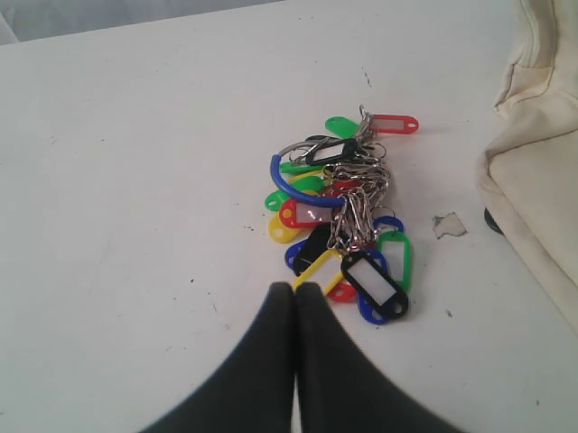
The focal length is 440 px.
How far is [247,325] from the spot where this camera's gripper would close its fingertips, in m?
0.160

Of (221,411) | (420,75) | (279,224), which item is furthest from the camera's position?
(420,75)

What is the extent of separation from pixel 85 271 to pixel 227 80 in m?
0.266

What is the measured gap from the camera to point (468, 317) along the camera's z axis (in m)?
0.256

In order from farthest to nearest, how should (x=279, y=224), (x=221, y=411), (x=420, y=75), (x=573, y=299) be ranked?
(x=420, y=75)
(x=279, y=224)
(x=573, y=299)
(x=221, y=411)

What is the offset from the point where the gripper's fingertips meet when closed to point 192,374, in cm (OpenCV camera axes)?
(-5.5, 6.9, 13.2)

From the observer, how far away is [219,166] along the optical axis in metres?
0.388

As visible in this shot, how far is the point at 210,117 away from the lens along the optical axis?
17.57 inches

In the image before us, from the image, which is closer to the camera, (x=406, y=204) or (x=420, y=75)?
(x=406, y=204)

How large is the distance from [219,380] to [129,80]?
1.687ft

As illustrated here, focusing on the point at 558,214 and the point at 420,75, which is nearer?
the point at 558,214

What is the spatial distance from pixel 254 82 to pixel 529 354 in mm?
365

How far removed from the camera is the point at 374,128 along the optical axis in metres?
0.390

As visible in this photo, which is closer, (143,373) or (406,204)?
(143,373)

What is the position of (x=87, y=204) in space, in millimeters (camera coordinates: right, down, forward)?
(-167, 7, 373)

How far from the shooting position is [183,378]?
0.251m

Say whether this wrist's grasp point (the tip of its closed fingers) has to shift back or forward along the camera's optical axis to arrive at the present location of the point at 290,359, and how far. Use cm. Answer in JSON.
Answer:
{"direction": "back", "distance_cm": 3.3}

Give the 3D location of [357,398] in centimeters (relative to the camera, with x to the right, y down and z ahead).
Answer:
(1.0, 3.0, 6.7)

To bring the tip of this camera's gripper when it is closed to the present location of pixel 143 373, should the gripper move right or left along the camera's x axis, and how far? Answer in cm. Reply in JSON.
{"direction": "left", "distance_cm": 8.4}

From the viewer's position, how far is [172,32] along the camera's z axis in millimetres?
615

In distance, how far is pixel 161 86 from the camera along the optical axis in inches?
19.99

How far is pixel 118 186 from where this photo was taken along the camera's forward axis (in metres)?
0.385

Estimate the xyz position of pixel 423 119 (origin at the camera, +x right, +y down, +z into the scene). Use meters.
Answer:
(0.121, -0.069, 0.400)

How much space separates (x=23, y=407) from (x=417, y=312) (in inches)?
9.03

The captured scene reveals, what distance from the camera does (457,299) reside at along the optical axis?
0.265 metres

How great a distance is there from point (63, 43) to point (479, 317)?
0.637m

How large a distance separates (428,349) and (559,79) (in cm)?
24.0
